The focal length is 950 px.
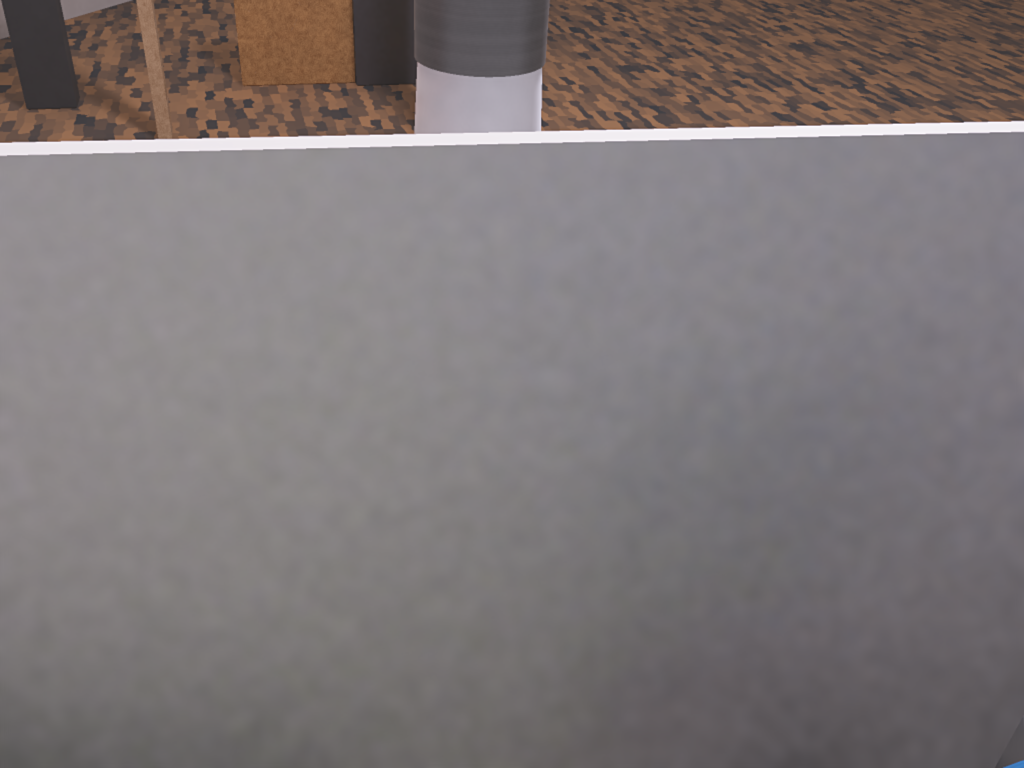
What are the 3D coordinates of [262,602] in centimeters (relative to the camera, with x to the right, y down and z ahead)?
(-5.3, 4.6, 20.1)

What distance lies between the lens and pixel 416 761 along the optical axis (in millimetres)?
242

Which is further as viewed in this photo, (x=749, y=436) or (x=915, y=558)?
(x=915, y=558)

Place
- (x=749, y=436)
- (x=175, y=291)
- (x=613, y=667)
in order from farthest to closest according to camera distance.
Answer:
(x=613, y=667) → (x=749, y=436) → (x=175, y=291)

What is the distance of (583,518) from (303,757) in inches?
3.71

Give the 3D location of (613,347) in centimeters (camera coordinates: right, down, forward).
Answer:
(1.9, -0.7, 18.3)

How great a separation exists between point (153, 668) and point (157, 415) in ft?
0.220

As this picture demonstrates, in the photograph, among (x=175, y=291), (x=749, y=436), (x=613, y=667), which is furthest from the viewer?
(x=613, y=667)

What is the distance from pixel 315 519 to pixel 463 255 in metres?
0.064

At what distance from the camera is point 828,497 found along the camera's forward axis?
0.718 ft

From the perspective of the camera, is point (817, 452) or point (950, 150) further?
point (817, 452)

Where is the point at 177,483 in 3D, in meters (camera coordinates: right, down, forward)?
(-0.063, 0.019, 0.180)

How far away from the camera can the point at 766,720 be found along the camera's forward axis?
0.869 ft

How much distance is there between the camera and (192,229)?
15.3 cm

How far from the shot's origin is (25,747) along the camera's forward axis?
8.29 inches

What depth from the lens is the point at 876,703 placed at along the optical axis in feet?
0.891

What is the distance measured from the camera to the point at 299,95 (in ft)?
9.146

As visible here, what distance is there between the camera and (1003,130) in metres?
0.174

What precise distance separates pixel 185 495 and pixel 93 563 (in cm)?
2.4

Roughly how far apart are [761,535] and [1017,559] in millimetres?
78

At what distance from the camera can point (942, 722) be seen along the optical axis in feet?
0.934

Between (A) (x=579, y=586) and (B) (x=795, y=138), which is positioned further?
(A) (x=579, y=586)

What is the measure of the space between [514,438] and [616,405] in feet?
0.070
